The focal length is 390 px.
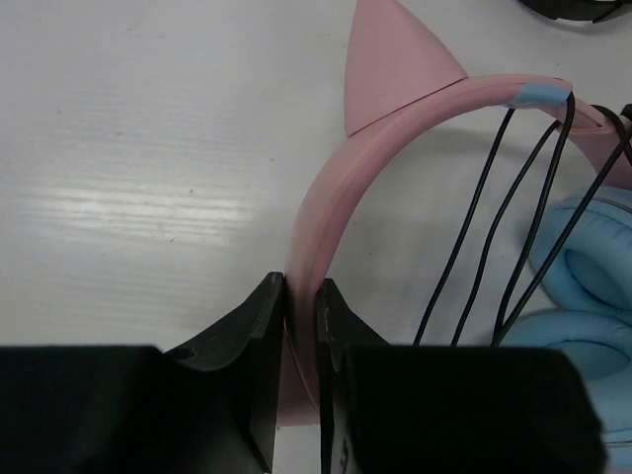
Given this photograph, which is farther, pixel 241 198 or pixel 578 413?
pixel 241 198

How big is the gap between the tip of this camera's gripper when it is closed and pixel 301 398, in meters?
0.041

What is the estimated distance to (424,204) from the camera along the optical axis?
0.220 m

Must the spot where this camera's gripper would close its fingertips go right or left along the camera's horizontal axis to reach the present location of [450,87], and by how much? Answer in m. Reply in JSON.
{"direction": "right", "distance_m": 0.049}

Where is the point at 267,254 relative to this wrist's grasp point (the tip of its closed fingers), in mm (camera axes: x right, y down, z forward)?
(-20, -9, 58)

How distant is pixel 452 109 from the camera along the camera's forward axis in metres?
0.122

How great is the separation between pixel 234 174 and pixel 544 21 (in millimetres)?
207

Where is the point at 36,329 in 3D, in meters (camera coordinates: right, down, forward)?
(-0.139, 0.044, 0.191)

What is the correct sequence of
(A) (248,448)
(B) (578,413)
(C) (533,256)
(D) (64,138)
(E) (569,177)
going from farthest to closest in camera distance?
(E) (569,177)
(C) (533,256)
(D) (64,138)
(A) (248,448)
(B) (578,413)

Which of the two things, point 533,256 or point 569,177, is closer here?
point 533,256

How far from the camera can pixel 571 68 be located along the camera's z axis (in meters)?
0.234

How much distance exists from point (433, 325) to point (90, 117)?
0.214m

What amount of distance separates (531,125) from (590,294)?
102 millimetres

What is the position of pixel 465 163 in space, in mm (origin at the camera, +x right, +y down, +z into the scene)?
(87, -45, 224)

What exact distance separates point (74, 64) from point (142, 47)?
3.4 cm

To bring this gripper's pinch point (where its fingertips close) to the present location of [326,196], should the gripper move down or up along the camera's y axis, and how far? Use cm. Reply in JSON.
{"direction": "up", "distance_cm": 3.0}

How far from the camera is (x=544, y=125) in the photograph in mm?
231

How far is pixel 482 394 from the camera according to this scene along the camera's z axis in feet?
0.105

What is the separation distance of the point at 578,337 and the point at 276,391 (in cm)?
15.9

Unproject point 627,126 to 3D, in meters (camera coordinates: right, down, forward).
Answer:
(0.132, -0.048, 0.163)

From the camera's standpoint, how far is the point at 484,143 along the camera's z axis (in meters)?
0.226

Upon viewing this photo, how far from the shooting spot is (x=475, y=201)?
0.729ft

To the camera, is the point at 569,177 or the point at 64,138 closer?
the point at 64,138

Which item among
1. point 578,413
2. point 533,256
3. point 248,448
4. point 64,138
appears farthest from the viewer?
point 533,256

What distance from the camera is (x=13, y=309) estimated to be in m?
0.189

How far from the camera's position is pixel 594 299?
0.198m

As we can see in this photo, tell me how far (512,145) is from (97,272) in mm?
240
